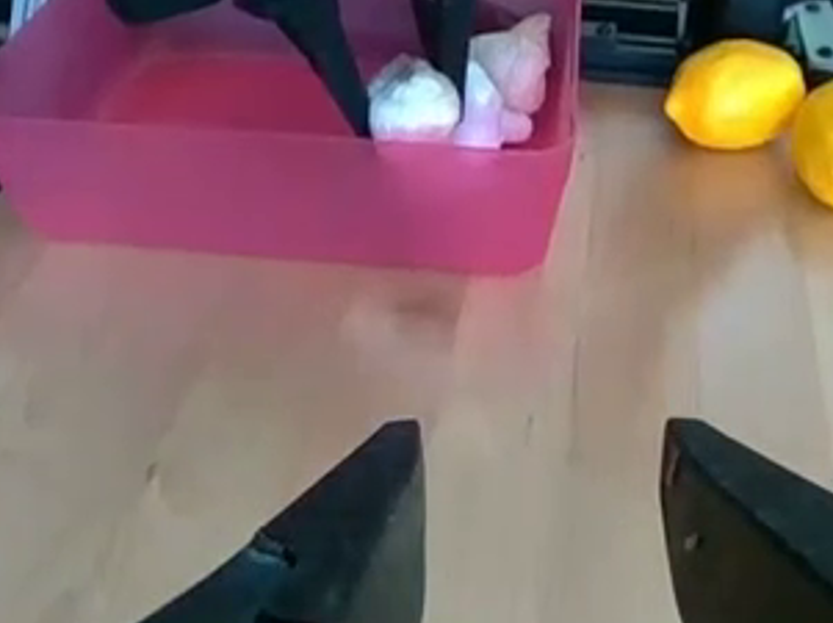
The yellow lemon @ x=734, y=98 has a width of six centimetres.
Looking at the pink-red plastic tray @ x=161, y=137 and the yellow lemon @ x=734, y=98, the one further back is the yellow lemon.
